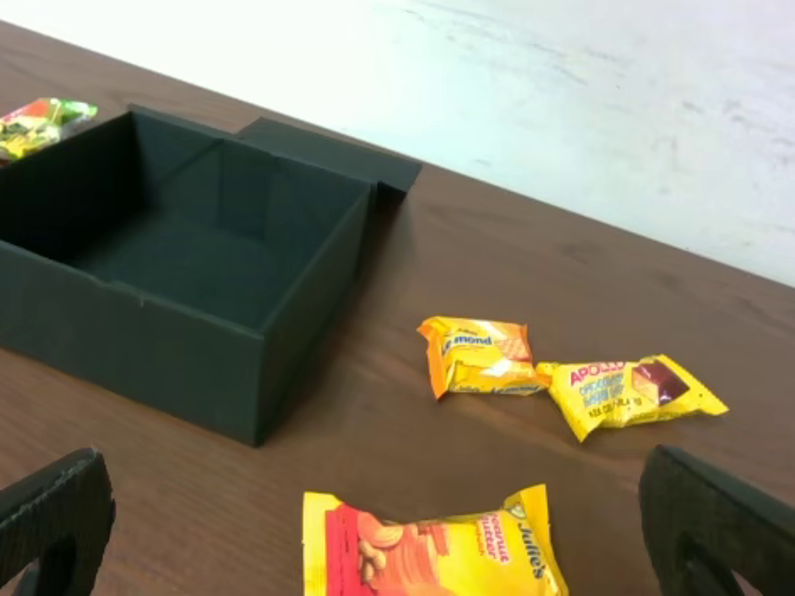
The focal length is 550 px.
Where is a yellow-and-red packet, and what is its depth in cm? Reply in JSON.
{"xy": [479, 554], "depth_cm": 22.9}
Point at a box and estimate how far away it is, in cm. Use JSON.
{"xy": [142, 256], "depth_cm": 39.5}
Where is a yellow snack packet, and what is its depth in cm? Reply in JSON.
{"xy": [610, 394], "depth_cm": 33.5}
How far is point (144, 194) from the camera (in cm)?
44.0
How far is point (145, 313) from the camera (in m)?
0.25
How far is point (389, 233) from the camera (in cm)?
49.0
